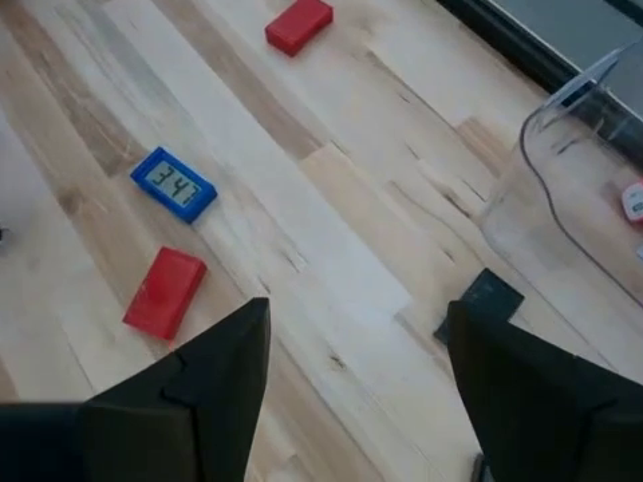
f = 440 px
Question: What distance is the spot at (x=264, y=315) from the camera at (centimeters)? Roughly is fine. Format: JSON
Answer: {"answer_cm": 10}

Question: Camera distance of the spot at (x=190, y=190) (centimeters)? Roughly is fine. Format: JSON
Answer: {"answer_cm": 35}

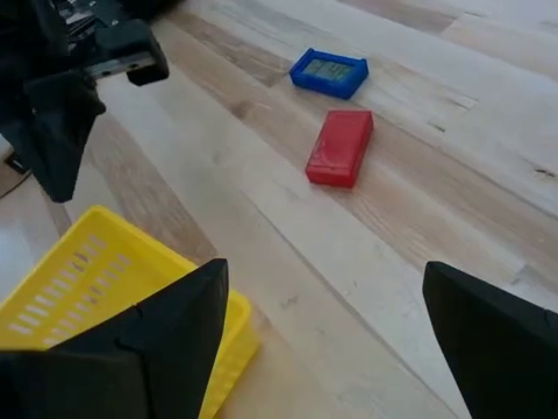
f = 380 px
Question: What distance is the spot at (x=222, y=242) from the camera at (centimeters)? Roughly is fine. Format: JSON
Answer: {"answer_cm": 29}

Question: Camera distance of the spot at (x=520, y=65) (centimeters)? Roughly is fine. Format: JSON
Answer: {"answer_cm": 28}

